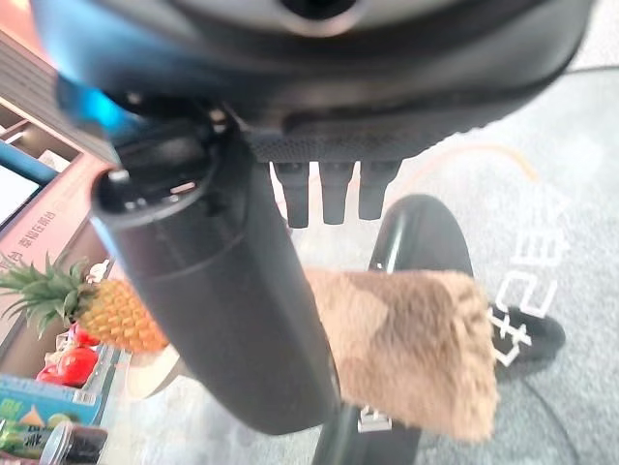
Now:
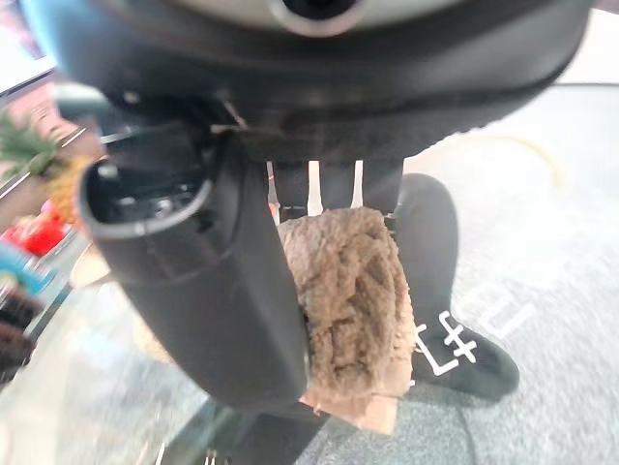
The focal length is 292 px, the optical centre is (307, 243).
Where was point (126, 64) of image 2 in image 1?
on the gripper
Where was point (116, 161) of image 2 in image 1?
on the gripper
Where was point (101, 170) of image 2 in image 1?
on the gripper
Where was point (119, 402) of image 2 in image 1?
out of view
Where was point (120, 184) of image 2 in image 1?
on the gripper
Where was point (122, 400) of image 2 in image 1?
out of view
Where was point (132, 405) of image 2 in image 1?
out of view
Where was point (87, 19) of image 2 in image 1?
on the gripper
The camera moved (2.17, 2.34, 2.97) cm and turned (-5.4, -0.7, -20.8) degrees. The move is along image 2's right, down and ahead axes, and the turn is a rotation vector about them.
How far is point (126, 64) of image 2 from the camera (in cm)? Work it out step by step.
Same point in image 1: it moves with the camera, so can't triangulate
Depth ≈ 4.4 cm
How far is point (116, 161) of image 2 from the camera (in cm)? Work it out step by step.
Same point in image 1: it moves with the camera, so can't triangulate
Depth ≈ 5.3 cm
